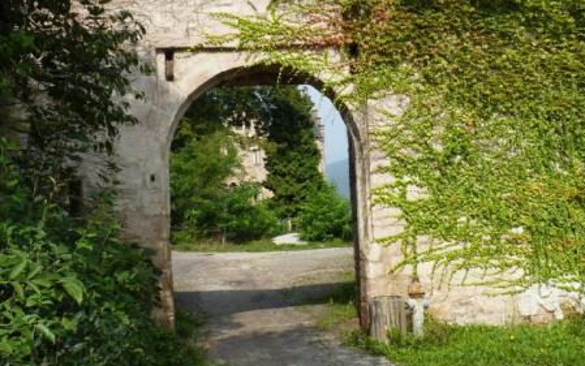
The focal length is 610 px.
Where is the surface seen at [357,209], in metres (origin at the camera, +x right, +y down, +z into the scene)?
(0.76, 0.30, 7.04)

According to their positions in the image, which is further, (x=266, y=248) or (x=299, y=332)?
(x=266, y=248)

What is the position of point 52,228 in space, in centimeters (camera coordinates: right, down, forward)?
(-116, 22, 305)

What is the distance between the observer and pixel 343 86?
22.3ft

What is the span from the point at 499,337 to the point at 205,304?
179 inches

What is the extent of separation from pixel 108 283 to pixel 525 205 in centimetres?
505

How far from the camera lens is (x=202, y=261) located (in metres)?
13.5

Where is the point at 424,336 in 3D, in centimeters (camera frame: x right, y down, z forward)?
(136, 158, 625)

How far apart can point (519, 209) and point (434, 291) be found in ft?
4.43

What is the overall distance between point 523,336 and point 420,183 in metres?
1.93

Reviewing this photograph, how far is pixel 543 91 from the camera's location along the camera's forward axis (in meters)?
6.77

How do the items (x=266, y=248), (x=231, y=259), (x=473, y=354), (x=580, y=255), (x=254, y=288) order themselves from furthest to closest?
1. (x=266, y=248)
2. (x=231, y=259)
3. (x=254, y=288)
4. (x=580, y=255)
5. (x=473, y=354)

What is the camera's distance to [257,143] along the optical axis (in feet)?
67.3

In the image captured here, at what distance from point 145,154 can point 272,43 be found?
1.83 meters

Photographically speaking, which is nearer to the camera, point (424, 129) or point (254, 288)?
point (424, 129)

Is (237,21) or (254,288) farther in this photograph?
(254,288)

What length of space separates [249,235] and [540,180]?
12.7 m

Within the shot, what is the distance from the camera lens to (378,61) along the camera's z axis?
22.2 feet

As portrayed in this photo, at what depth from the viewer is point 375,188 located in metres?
6.76

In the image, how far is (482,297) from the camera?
6.76 m

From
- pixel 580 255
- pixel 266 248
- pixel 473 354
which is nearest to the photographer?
pixel 473 354

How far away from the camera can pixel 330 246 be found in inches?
636

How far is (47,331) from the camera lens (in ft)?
6.50
